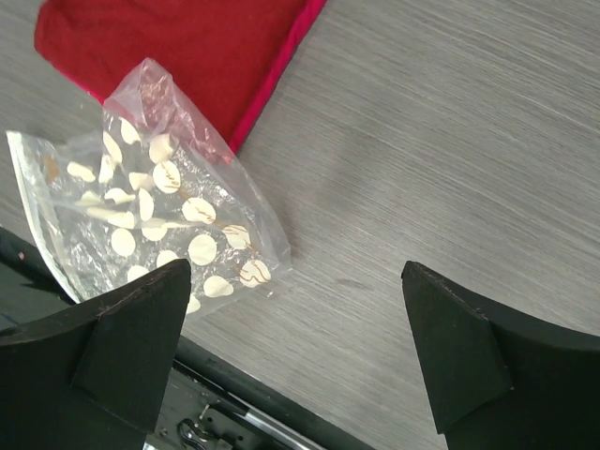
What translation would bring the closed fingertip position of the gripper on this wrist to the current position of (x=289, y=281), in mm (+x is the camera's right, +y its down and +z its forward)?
(-10, 41, 232)

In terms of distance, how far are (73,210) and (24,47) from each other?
0.184 meters

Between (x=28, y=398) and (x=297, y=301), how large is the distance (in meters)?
0.327

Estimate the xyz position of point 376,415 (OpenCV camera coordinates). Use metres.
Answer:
(0.080, 0.204, 0.388)

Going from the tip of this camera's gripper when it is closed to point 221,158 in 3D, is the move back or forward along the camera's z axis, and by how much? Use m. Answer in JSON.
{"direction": "forward", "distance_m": 0.167}

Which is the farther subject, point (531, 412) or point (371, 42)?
point (371, 42)

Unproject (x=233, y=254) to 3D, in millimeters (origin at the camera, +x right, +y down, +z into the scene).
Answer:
(-61, 27, 332)

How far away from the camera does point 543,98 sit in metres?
0.319

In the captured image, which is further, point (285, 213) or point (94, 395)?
point (285, 213)

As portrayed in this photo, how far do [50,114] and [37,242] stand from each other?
5.49 inches

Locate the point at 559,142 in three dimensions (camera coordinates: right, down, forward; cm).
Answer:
(22.8, -7.3, 32.2)

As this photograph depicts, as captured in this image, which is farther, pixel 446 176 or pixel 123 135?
pixel 446 176

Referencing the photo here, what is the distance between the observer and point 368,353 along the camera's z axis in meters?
0.379

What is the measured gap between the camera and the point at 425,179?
13.56 inches

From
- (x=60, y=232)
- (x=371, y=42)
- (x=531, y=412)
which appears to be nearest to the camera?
(x=531, y=412)

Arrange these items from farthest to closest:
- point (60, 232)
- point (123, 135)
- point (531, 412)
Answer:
point (60, 232) → point (123, 135) → point (531, 412)

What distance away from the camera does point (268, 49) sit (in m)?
0.320

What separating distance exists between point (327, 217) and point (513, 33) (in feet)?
0.751

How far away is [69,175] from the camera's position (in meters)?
0.368

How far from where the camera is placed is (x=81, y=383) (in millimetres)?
76

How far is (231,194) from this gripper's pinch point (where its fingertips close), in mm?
170

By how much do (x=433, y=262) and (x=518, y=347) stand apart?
0.979 ft

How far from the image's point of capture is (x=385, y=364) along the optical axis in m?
0.378

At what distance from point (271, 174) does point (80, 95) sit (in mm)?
225

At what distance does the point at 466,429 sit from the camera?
0.301 ft

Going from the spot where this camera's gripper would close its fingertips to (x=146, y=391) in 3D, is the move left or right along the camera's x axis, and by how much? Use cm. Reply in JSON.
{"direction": "left", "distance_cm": 4.3}

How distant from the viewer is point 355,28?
1.097ft
